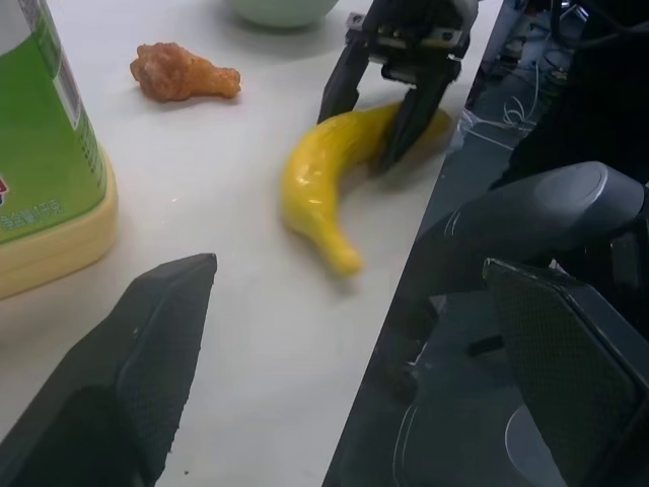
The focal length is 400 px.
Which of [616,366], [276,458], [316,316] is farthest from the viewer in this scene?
[316,316]

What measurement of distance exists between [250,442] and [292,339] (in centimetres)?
4.7

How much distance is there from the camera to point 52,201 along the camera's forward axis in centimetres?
14.0

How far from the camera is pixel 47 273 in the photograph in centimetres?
16.7

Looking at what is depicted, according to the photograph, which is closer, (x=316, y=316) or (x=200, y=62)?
(x=316, y=316)

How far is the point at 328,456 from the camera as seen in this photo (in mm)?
152

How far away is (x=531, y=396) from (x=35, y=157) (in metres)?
0.153

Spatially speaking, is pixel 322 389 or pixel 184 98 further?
pixel 184 98

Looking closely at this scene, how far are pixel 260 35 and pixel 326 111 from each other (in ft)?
0.471

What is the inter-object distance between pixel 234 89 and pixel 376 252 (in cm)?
15.4

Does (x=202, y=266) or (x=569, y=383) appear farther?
(x=202, y=266)

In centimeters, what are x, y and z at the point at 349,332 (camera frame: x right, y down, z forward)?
(1.2, 4.1, 18.9)

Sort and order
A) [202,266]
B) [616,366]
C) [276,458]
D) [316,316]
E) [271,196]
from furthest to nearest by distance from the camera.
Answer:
[271,196] > [316,316] > [276,458] > [202,266] > [616,366]

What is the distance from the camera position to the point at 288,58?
0.326 meters

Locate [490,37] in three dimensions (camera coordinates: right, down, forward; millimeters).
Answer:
(200, -251, 477)

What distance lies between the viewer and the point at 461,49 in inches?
8.87

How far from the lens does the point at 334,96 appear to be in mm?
255

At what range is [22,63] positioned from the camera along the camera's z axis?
10.6cm

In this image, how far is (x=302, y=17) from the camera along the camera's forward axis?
333 millimetres

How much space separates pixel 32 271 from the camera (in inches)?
6.33

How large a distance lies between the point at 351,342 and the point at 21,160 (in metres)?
0.144

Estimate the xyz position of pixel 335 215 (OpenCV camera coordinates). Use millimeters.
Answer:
(6, -15, 203)

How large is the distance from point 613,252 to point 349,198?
0.218 m
